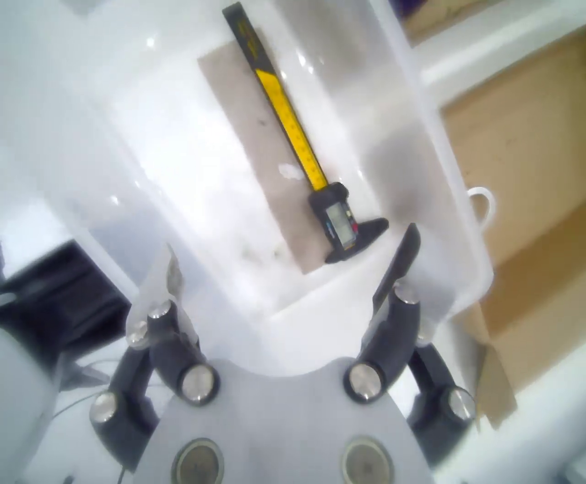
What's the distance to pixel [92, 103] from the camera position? 17.6 cm from the camera.
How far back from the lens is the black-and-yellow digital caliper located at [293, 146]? Close to 19.1 cm.
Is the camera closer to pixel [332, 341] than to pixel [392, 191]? no
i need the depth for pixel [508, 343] 19.9 cm or so.
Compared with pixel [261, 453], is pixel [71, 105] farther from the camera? yes
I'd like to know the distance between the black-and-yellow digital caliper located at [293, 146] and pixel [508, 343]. That's roughly 28.1 cm.
